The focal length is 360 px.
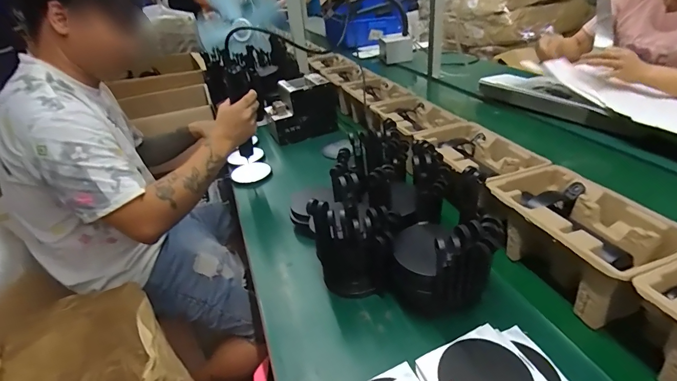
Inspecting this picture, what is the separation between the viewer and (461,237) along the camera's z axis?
38.8cm

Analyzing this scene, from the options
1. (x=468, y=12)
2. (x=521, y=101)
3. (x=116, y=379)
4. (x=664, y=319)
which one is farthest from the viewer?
(x=468, y=12)

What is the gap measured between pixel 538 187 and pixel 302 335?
0.443 metres

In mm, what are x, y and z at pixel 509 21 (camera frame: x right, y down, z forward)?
(963, -951, 2047)

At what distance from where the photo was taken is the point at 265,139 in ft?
3.378

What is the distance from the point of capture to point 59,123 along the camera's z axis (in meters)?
0.636

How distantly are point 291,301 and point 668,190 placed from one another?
3.180 feet

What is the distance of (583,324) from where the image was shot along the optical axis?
1.557ft

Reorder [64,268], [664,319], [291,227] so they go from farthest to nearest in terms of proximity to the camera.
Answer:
[64,268] > [291,227] > [664,319]

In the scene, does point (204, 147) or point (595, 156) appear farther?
point (595, 156)

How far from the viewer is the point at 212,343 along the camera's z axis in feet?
3.457

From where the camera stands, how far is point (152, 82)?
147.7 cm

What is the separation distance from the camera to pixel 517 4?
2015mm

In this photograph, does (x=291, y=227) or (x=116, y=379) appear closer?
(x=291, y=227)

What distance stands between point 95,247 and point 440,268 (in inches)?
30.02

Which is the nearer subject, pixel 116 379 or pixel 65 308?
pixel 65 308

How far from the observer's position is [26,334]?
767 mm

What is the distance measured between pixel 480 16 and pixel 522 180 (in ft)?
6.677

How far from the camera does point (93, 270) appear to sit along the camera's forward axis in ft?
2.667

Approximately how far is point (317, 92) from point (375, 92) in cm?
20.3

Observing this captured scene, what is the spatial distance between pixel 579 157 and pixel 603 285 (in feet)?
2.444

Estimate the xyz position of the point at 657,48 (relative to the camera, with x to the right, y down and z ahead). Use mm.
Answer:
(907, -404, 1034)

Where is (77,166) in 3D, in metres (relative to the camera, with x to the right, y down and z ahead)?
(-0.460, -0.043, 0.643)
